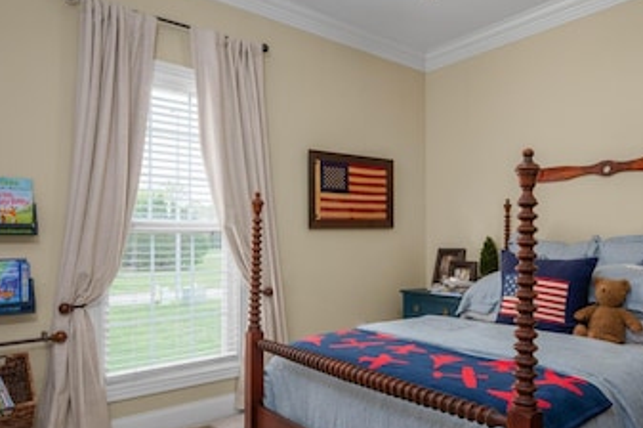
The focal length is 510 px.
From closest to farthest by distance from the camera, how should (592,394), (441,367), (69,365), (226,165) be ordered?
(592,394)
(441,367)
(69,365)
(226,165)

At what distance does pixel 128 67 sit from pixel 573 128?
2854 millimetres

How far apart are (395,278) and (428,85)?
176 cm

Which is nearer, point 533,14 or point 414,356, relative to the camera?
point 414,356

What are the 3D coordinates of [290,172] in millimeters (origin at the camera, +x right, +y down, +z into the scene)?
(-192, -286, 3770)

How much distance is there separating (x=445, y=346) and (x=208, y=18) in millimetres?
2565

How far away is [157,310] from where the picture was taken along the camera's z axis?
3246 mm

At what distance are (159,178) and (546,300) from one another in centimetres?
235

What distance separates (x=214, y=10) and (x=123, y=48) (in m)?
0.71

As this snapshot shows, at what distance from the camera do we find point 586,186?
10.9 feet

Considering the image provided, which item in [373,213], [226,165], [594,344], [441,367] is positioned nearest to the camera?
[441,367]

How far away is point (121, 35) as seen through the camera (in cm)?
309

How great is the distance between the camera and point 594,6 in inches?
132

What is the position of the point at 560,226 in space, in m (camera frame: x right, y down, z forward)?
(1.70, 0.09, 3.47)

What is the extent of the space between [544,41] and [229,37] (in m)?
2.22

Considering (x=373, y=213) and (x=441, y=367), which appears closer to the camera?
(x=441, y=367)

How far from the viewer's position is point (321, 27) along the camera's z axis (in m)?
3.97

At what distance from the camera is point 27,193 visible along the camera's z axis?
111 inches

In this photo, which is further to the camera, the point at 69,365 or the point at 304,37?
the point at 304,37

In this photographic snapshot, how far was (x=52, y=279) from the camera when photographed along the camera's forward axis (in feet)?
9.44

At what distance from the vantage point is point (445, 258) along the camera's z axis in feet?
13.6

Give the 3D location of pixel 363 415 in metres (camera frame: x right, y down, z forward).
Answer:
(0.16, 0.73, 1.80)

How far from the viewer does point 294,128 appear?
381cm
